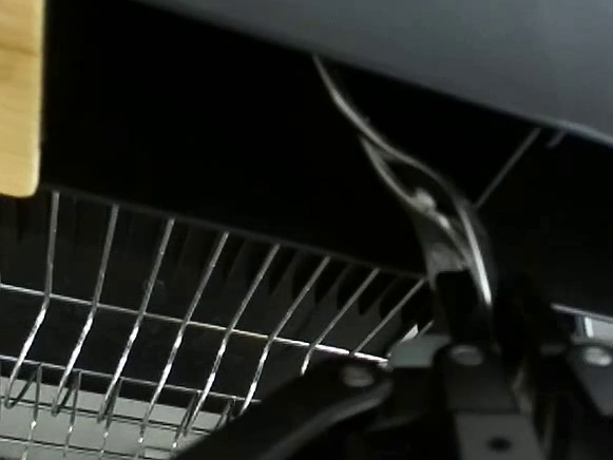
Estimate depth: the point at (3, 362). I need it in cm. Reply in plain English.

Measured from the camera, the point at (3, 362) is 50.6 centimeters away.

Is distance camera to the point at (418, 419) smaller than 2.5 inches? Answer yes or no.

no

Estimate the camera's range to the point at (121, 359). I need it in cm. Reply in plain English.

The point at (121, 359) is at a depth of 44.8 centimeters.

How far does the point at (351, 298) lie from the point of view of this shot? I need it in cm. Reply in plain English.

The estimated depth of the point at (351, 298) from the camera is 41.7 centimeters.

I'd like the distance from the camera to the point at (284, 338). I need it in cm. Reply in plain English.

Looking through the camera, the point at (284, 338) is about 45.4 centimeters away.

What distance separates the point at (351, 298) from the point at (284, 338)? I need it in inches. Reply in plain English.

A straight line from the point at (351, 298) to the point at (284, 338) would be 2.3 inches long.

